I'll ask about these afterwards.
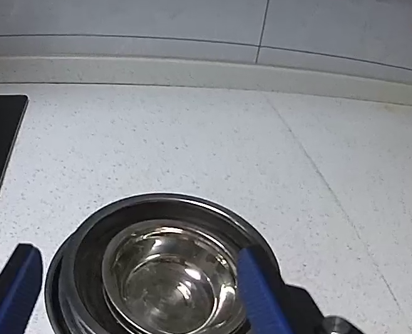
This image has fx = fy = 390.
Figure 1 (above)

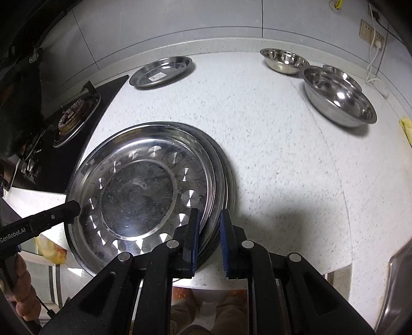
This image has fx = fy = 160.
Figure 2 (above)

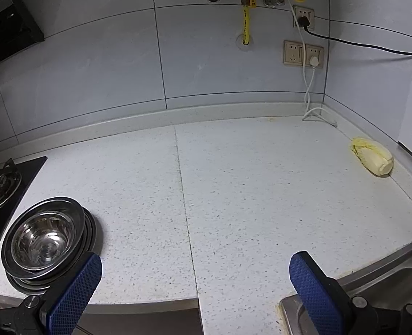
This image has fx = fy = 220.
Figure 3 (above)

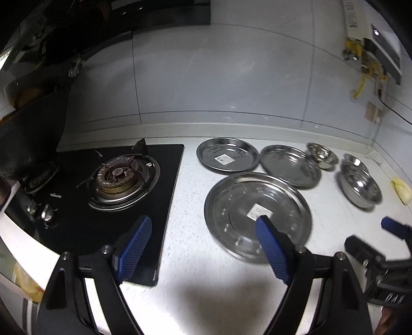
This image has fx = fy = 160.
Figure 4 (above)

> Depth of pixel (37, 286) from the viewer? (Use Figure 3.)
0.227 m
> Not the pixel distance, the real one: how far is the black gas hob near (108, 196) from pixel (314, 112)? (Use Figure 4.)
0.698 m
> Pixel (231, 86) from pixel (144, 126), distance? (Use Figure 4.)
0.320 m
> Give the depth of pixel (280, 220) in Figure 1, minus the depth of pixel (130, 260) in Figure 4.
0.390 m
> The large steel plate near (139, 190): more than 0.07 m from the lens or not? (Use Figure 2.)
yep
